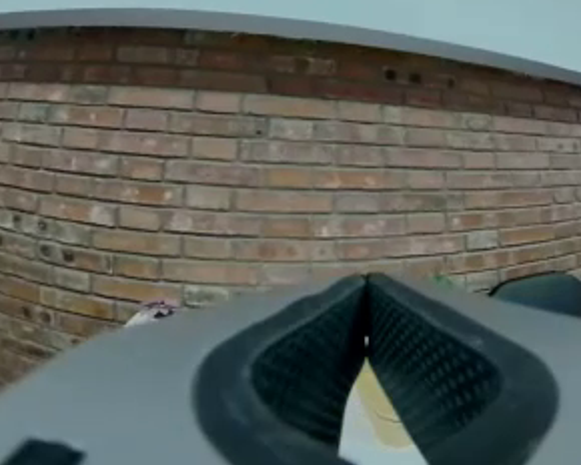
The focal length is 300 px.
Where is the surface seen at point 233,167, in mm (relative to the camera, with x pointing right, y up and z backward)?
(-136, 146, -707)

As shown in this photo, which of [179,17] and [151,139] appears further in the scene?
[151,139]

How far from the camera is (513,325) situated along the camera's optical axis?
69 millimetres

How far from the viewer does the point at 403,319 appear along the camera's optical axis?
0.094 meters

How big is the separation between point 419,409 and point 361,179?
666mm

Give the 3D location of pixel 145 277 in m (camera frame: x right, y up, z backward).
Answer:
(-0.341, -0.117, -0.738)

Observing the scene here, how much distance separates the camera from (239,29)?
59.7cm

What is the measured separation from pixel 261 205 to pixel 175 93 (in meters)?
0.342

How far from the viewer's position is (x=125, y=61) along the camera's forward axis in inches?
26.22

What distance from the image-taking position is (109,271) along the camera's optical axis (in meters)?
0.736

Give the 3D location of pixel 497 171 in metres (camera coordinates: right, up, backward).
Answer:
(0.583, 0.143, -0.720)

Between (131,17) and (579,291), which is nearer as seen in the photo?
(131,17)

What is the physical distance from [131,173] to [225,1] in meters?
0.450

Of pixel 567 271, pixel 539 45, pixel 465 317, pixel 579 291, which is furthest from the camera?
pixel 567 271

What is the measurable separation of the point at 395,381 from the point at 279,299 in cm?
4.9

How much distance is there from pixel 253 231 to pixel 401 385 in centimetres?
64.1

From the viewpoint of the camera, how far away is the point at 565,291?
694 millimetres

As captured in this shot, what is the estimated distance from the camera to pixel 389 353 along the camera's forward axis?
0.347 ft

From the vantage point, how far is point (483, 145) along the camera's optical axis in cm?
70.9

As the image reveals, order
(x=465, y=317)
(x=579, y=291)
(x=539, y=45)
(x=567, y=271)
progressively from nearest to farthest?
(x=465, y=317), (x=539, y=45), (x=579, y=291), (x=567, y=271)

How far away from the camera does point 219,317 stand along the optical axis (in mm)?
92

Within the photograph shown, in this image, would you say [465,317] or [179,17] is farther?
[179,17]

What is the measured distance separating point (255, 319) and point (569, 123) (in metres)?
1.179
